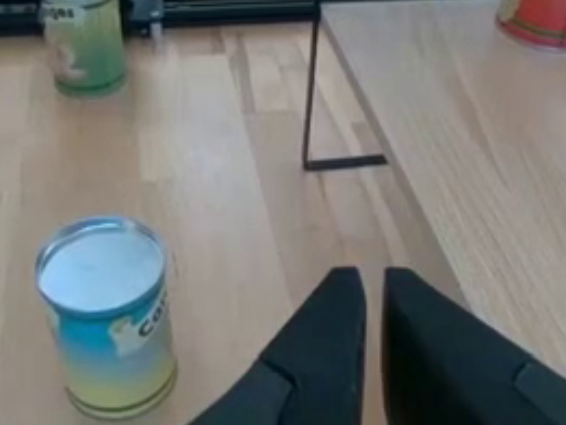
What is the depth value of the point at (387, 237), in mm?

Depth: 533 millimetres.

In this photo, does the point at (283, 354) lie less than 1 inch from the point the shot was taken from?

Nope

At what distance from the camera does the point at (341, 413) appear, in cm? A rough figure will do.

It's 6 centimetres away.

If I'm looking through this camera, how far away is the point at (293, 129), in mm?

The point at (293, 129) sits about 630 millimetres away.

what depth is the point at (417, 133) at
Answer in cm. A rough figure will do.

Around 38 centimetres.

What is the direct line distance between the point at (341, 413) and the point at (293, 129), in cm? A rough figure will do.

57 centimetres or so.

